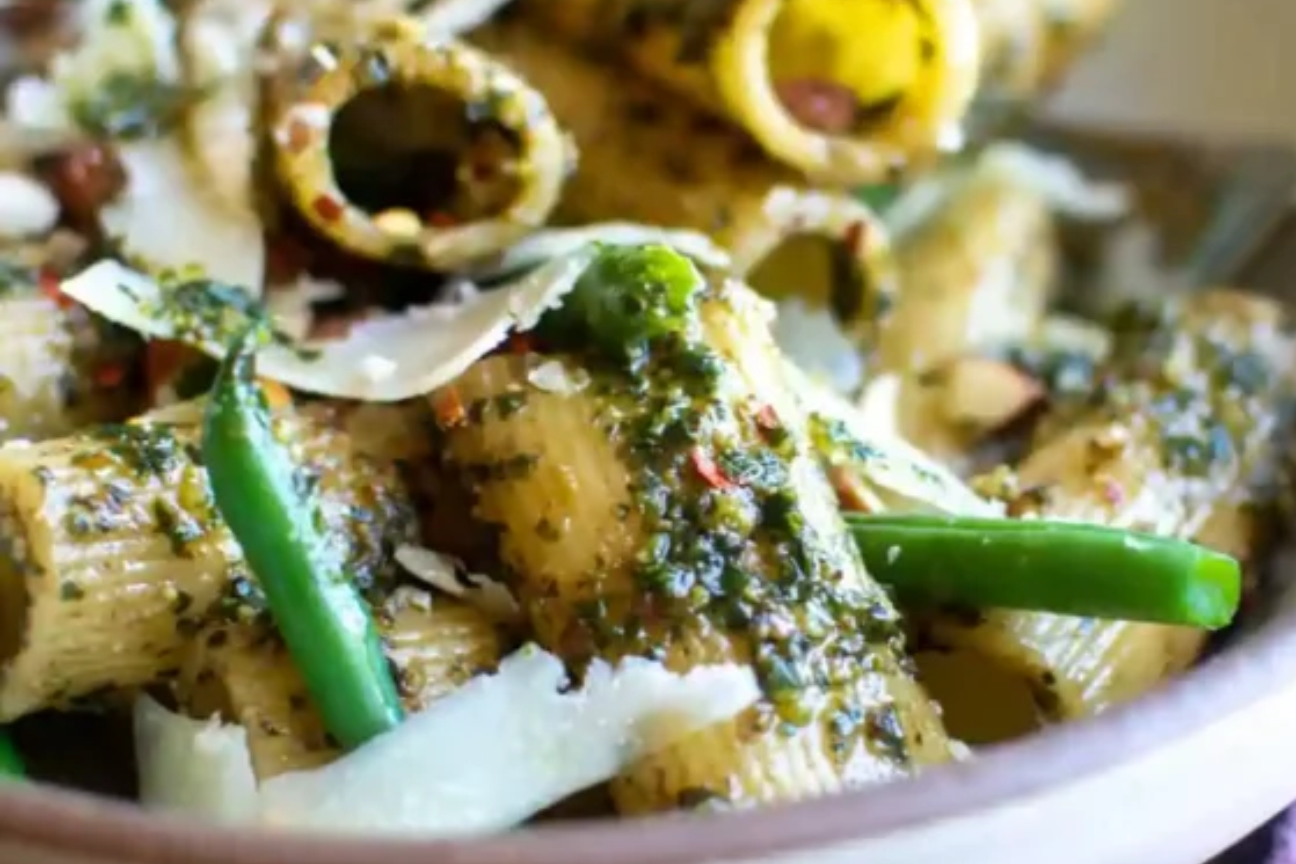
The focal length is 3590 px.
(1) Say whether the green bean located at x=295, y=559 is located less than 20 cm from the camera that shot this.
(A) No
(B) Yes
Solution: A
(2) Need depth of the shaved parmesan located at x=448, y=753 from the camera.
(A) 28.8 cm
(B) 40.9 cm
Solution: A
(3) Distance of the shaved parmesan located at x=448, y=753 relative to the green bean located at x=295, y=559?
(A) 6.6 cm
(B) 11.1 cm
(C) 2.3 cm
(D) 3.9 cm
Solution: C
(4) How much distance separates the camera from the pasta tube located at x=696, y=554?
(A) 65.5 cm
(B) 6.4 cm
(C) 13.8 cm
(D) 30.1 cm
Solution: D
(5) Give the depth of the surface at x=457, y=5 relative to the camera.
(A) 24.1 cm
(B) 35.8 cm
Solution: B
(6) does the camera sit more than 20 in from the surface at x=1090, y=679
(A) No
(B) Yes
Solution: A
